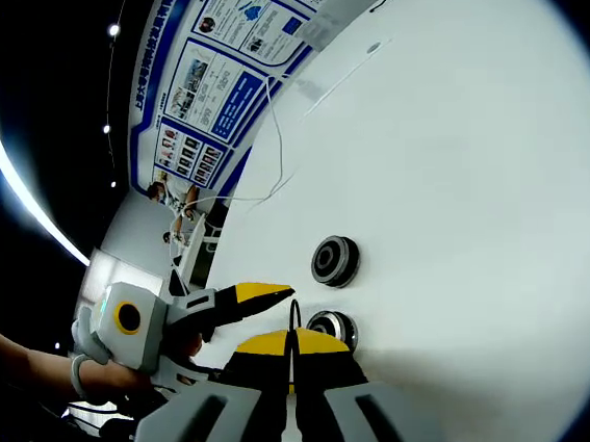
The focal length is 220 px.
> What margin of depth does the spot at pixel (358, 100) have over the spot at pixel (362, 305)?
I'd say 0.14 m.
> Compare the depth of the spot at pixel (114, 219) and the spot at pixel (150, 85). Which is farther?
The spot at pixel (114, 219), I'd say.
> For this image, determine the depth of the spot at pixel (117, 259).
3.17 m or so.
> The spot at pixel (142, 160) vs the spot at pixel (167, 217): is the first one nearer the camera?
Yes.
